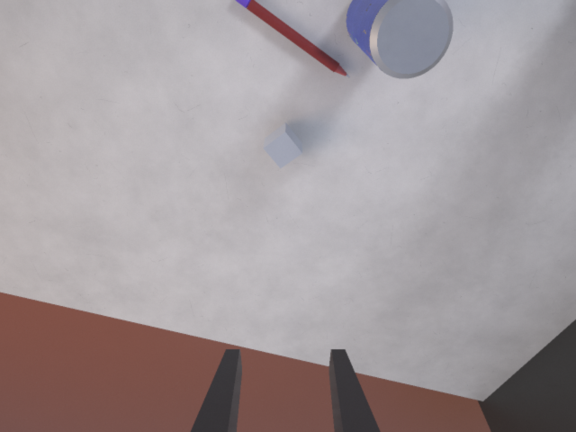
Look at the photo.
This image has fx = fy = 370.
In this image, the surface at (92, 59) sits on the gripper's left.
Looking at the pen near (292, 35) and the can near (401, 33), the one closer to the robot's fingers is the can.
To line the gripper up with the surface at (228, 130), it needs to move 6 centimetres left.
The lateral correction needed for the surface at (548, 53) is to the right.
